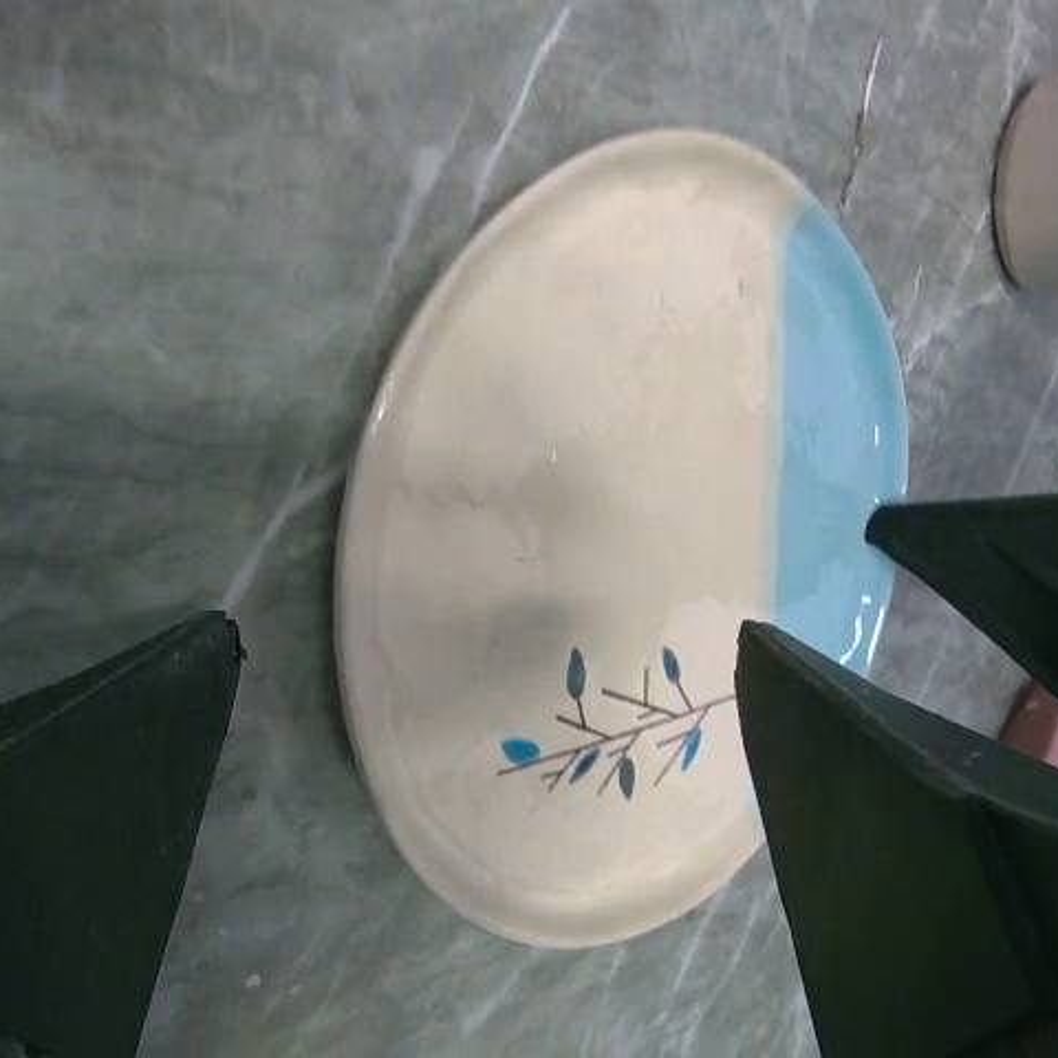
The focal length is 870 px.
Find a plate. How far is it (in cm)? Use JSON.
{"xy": [633, 446], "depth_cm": 21.4}
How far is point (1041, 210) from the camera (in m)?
0.31
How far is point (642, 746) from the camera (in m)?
0.23
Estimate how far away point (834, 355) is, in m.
0.26
